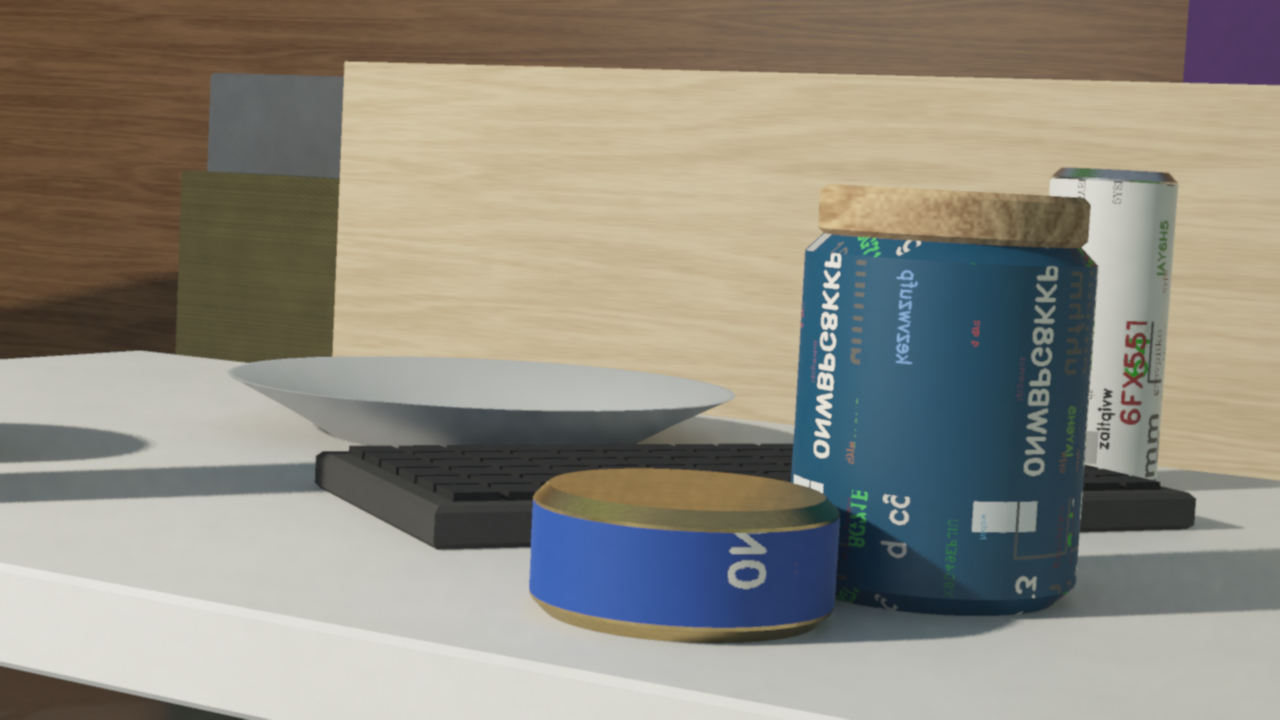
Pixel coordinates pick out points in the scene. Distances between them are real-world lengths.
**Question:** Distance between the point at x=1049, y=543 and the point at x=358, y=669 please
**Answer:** Around 20.3 centimetres, point to point.

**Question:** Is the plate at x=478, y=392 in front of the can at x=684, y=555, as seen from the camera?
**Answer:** no

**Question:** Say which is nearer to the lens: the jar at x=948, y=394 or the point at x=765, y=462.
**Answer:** I'd say the jar at x=948, y=394.

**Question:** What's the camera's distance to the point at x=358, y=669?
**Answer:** The point at x=358, y=669 sits about 55.6 centimetres away.

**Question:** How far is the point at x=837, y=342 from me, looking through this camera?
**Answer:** That's 62.2 centimetres.

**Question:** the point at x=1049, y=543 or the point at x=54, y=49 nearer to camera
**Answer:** The point at x=1049, y=543 is in front.

